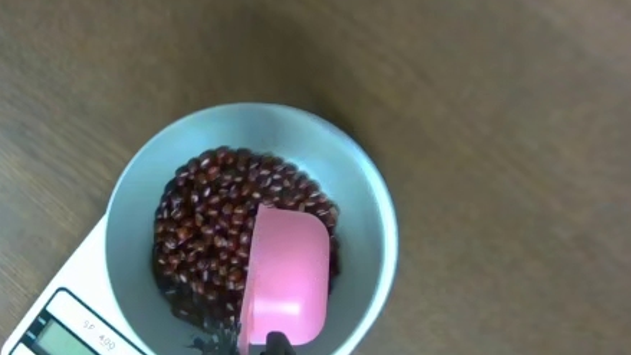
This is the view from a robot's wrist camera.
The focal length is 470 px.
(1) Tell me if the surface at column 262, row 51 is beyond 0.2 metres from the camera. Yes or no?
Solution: yes
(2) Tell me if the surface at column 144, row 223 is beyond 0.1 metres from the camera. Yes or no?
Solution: yes
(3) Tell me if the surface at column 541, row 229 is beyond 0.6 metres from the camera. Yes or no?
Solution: no
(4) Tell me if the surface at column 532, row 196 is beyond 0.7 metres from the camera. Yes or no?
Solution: no
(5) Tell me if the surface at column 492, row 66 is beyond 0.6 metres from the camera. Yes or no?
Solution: no
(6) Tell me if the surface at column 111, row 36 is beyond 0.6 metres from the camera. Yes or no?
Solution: no
